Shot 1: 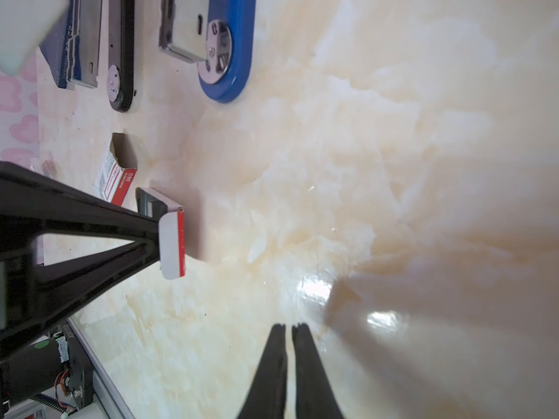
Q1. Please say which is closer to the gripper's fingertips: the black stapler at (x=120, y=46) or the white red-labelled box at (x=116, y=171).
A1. the white red-labelled box

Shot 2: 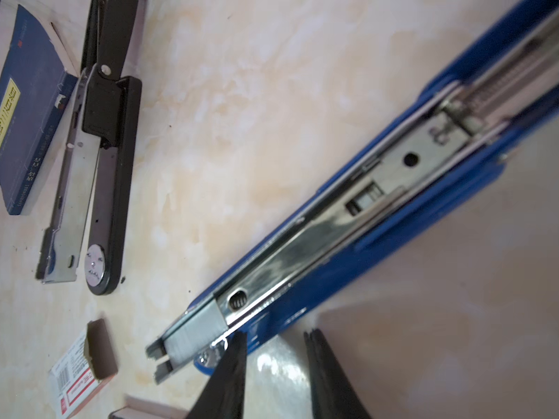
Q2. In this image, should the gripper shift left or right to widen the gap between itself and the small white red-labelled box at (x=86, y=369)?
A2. right

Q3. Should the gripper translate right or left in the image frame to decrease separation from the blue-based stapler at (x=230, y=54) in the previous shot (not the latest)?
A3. left

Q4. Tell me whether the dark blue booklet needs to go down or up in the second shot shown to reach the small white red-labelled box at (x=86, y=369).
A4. down

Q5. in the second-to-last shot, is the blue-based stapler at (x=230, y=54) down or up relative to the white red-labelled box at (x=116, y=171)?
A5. up

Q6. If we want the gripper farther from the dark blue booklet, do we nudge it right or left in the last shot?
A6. right

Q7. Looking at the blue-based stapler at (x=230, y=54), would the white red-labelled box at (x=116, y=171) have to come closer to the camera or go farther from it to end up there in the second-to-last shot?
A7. closer

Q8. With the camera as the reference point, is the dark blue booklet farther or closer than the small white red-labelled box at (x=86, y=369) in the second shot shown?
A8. farther

